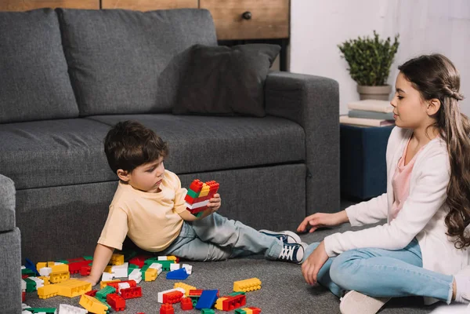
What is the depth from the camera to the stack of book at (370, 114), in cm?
343.8
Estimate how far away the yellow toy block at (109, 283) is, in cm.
229.3
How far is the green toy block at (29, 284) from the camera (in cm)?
226.2
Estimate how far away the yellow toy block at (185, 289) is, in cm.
225.6
